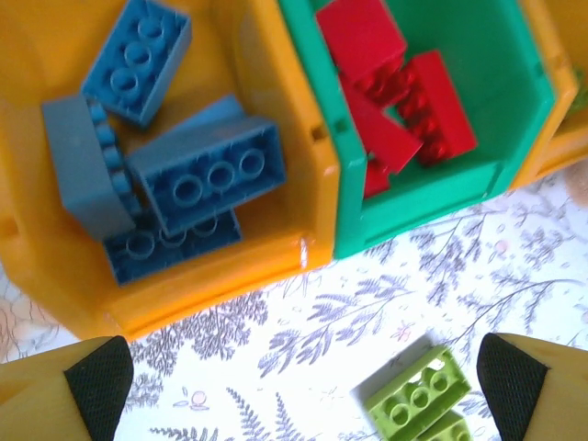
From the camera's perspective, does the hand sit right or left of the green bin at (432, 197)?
Left.
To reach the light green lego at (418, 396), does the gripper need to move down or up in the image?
Down.
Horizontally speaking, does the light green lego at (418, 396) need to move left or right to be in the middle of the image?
Left.
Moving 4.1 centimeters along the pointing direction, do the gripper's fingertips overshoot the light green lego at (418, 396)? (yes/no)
No.
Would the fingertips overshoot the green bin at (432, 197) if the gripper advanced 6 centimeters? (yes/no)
No.
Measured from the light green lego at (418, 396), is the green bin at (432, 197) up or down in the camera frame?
Up.
